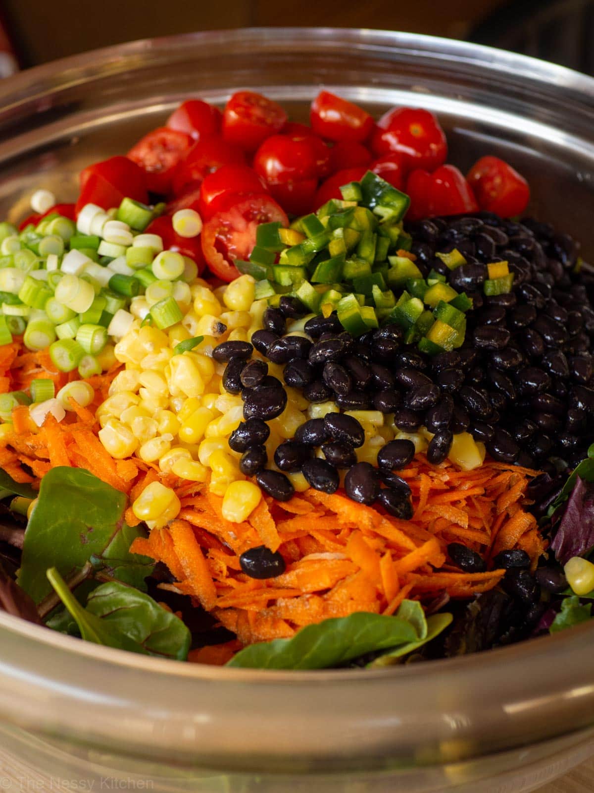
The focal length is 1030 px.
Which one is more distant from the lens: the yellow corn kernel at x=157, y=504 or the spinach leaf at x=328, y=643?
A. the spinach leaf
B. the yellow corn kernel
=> B. the yellow corn kernel
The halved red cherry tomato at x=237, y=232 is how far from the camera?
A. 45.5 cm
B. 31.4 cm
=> B. 31.4 cm
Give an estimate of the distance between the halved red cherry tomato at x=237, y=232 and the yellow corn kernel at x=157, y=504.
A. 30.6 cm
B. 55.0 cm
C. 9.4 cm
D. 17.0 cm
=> C. 9.4 cm
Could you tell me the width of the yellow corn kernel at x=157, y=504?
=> 1.2 cm
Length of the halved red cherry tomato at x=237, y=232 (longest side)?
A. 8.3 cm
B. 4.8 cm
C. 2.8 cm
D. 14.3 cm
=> C. 2.8 cm
